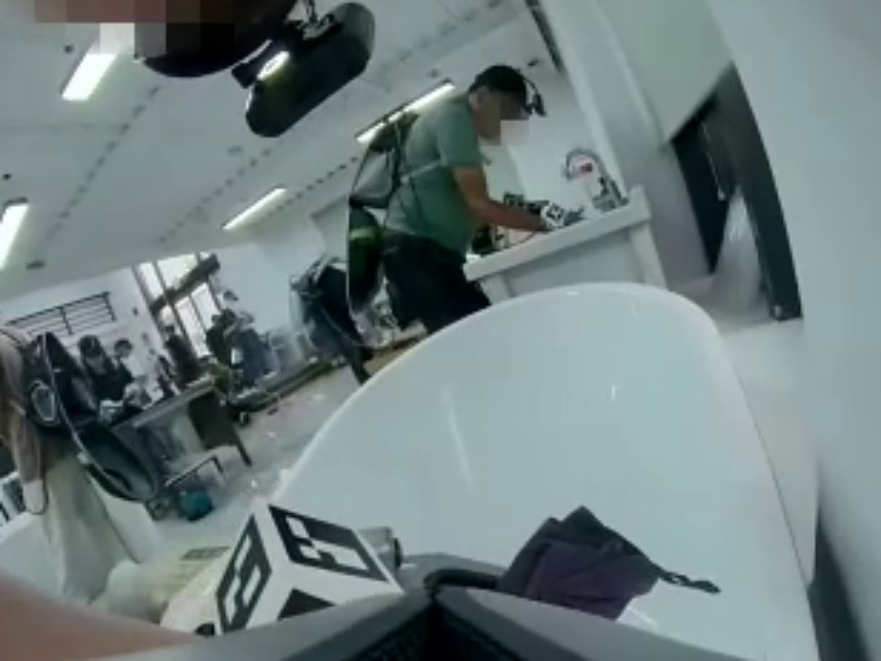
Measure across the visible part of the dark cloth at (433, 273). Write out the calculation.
True size ≈ 31.2 cm
Endpoints: (389, 296), (461, 260)
Apparent size = √((461 - 389)² + (296 - 260)²) = 80 px
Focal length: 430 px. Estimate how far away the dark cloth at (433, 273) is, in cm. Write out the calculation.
Depth = focal length · true size / apparent size = 430 · 31.2 / 80 = 167.7 cm
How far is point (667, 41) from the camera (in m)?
0.775
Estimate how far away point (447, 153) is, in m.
1.391
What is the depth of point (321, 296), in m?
3.181
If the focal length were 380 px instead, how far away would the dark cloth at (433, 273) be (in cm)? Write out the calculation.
Depth = focal length · true size / apparent size = 380 · 31.2 / 80 = 148.2 cm
